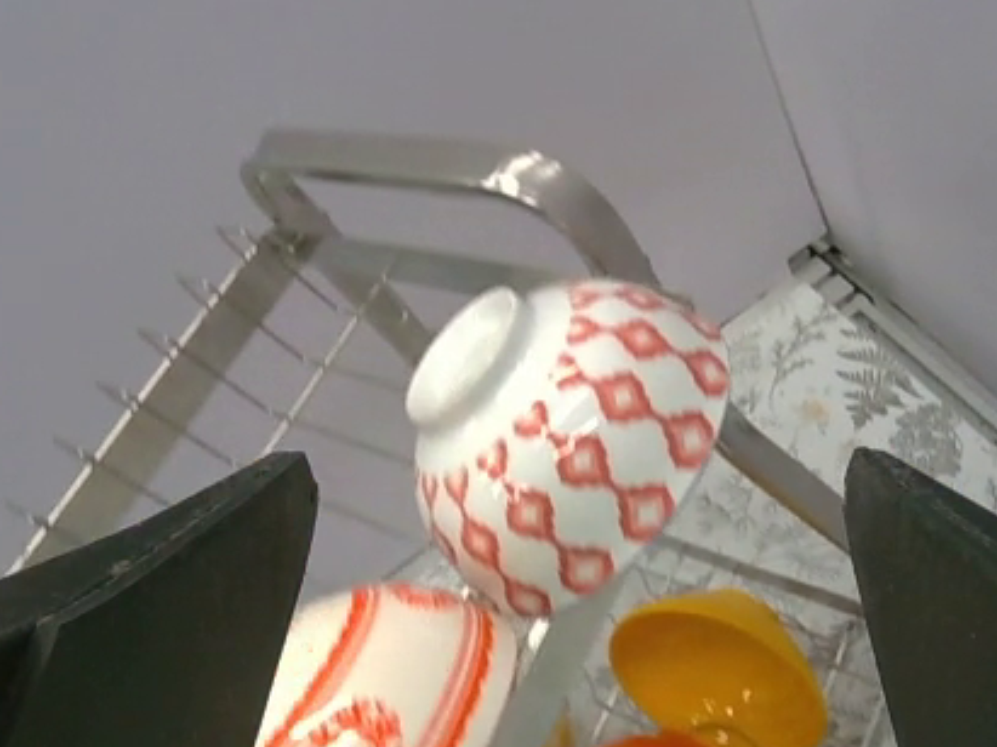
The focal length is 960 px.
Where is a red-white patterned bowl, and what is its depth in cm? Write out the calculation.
Position in the image: (566, 403)
Edge pixels: (454, 560), (653, 294)
Apparent size = sqrt((653 - 454)^2 + (560 - 294)^2) = 332 px
True size: about 9.8 cm
Distance from the camera = focal length * true size / apparent size = 960 * 9.8 / 332 = 28.3 cm
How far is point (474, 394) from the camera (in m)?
0.270
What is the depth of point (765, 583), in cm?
64.5
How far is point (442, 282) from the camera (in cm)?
42.0
